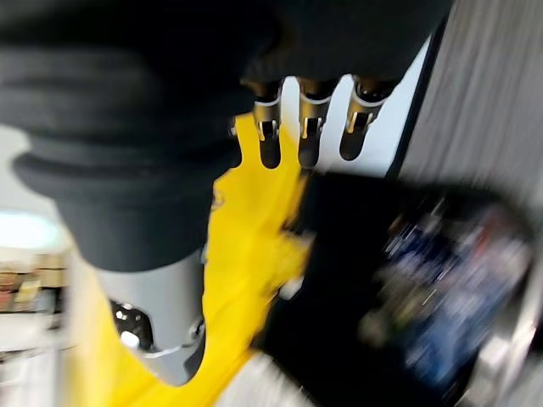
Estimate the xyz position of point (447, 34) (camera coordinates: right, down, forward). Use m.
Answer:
(0.509, -0.491, 0.723)

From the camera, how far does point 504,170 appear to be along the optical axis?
569 millimetres

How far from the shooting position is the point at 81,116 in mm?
50

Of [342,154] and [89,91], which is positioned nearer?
[89,91]

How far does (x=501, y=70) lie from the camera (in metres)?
0.618

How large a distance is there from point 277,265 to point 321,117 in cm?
37.9

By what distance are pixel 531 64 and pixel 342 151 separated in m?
0.738

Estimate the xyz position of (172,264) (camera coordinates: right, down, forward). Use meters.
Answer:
(-0.021, 0.012, 0.066)

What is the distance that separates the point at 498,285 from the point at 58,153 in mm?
589

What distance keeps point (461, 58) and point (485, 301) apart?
61.2 centimetres

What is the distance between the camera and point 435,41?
0.742 m

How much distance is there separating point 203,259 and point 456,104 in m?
0.831

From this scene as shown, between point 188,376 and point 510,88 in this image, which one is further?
point 510,88

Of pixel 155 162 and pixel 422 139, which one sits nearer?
pixel 155 162

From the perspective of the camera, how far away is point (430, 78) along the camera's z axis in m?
0.727

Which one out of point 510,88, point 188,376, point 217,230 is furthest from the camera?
point 510,88

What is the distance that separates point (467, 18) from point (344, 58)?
37.51 inches

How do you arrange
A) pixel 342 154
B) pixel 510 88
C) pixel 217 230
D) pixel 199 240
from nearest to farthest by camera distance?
pixel 199 240
pixel 342 154
pixel 217 230
pixel 510 88

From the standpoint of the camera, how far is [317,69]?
0.069m

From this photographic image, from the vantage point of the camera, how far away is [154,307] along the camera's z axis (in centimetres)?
7.1

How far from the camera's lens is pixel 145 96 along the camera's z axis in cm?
4.9

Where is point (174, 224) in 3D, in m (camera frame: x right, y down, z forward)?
(-0.019, 0.002, 0.061)

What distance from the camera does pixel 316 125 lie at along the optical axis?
0.148m
